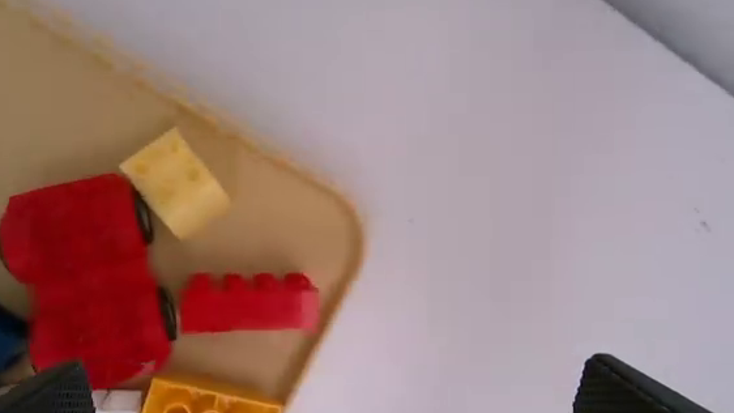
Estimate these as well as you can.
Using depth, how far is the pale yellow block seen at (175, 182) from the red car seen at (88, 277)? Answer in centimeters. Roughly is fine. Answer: 6 centimeters.
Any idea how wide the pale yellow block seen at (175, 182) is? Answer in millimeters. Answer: 33 millimeters.
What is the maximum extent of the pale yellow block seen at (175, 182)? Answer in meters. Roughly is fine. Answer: 0.05 meters.
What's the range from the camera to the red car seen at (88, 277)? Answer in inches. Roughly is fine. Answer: 9 inches.
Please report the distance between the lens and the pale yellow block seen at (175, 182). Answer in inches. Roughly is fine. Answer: 10 inches.
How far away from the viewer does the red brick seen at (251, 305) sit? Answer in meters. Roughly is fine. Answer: 0.24 meters.
